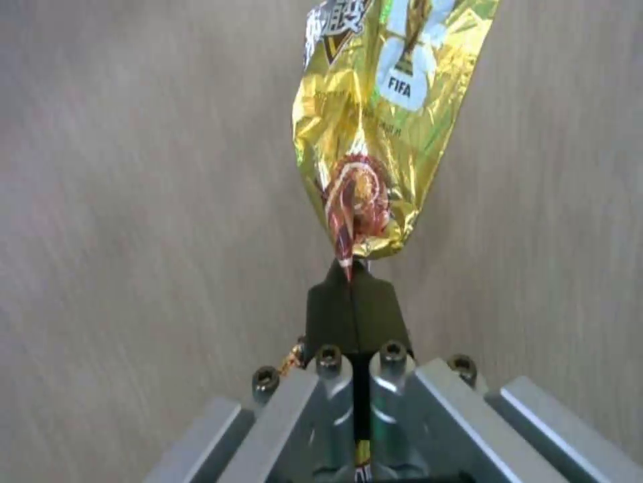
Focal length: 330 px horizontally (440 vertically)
- Give the depth of pixel <463, 290> relative to the camera.
Options: 0.987 m | 0.204 m | 0.093 m | 0.449 m
- 0.204 m
- Pixel <65, 426> or pixel <167, 47>, farther from camera?
Options: pixel <65, 426> | pixel <167, 47>
- pixel <167, 47>
- Could you estimate how far pixel <533, 324> is from the camera?
Options: 0.197 m | 0.400 m
- 0.197 m
- Range to pixel <554, 152>?
Options: 0.229 m | 0.366 m | 0.090 m | 0.143 m
- 0.229 m
- I want to know how far pixel <184, 337> is from the camera.
Options: 0.062 m | 0.202 m | 0.112 m | 0.366 m
- 0.202 m
- If I'm looking through this camera, how far away is pixel <426, 356>?
Options: 0.128 m | 0.084 m | 0.194 m | 0.295 m
- 0.194 m
- Estimate the real-world distance between pixel <463, 290> and pixel <167, 47>.
Options: 0.265 m | 0.121 m | 0.180 m | 0.082 m
- 0.265 m
